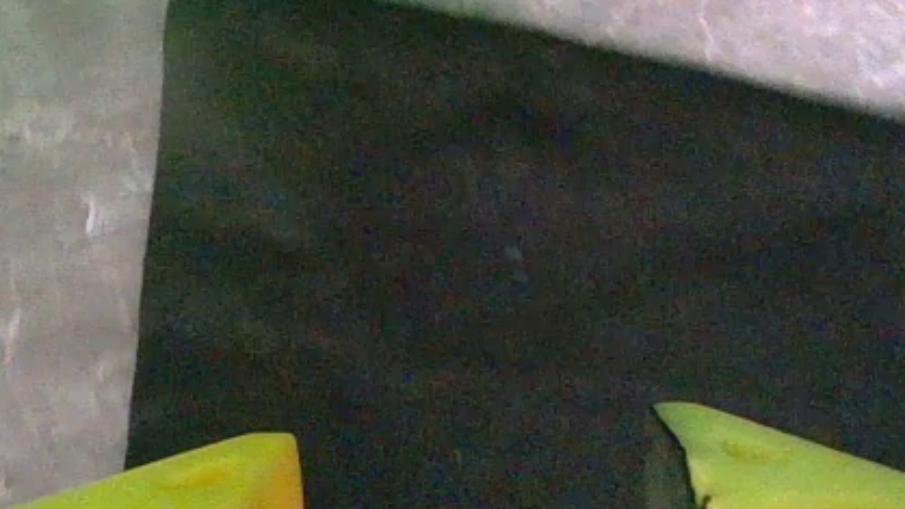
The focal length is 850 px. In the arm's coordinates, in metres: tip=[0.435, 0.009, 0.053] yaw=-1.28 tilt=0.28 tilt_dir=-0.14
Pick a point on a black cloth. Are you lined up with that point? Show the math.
Black cloth: at (449, 241)
Going straight down, the gripper lands at: (443, 316)
Gap right in the picture ≈ 0.001 m
Gap up in the picture ≈ 0.011 m
Picture right, in the arm's axes = (cos(yaw), sin(yaw)) = (cos(-1.28), sin(-1.28)) = (0.287, -0.958)
Picture up, in the arm's axes = (-sin(yaw), cos(yaw)) = (0.958, 0.287)
Move = gap right × picture right + gap up × picture up = 0.001 × (0.287, -0.958) + 0.011 × (0.958, 0.287) = (0.011, 0.002) m
Goal = tip + move = (0.435, 0.009) + (0.011, 0.002) = (0.446, 0.011) m
Distance to move = √(0.011² + 0.002²) = 0.011 m
Lined up (within 0.02 m)? 0.011 < 0.02, so yes
